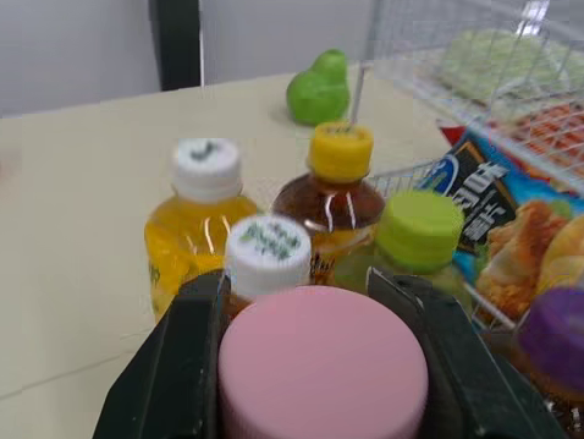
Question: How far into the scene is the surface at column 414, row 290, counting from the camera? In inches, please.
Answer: 3.3in

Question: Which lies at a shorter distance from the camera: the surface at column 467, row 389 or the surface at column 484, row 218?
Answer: The surface at column 467, row 389

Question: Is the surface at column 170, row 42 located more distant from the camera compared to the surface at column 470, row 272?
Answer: Yes

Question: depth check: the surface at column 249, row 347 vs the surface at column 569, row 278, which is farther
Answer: The surface at column 569, row 278

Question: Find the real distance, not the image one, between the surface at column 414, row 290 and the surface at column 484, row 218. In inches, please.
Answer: 9.6in

